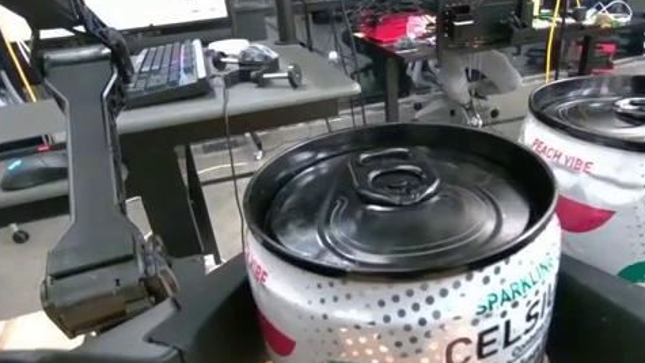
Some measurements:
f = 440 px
how much farther the spot at pixel <116, 225> is than the spot at pixel <554, 340> (centimetres): 31.4
distance camera to the spot at pixel <257, 146> (centimetres): 299.8
the spot at pixel <515, 116> camera range (centimetres): 312.4
